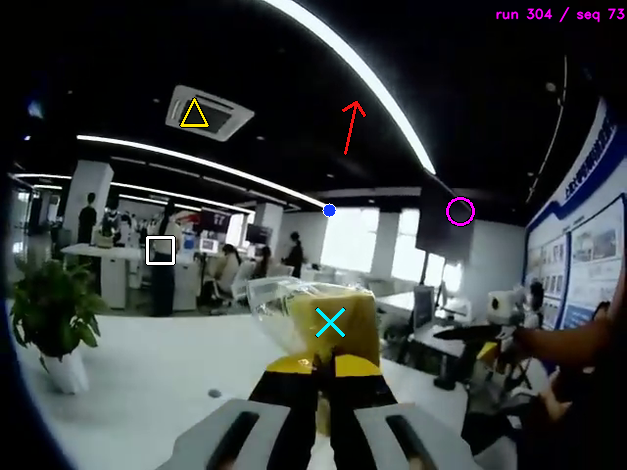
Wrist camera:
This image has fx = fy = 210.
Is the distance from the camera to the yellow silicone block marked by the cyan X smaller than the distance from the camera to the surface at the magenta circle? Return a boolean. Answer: true
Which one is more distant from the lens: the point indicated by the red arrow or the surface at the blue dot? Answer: surface at the blue dot
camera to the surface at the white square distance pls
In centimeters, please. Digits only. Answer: 197
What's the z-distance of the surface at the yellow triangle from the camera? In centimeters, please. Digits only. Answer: 150
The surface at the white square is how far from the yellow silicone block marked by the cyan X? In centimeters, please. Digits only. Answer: 277
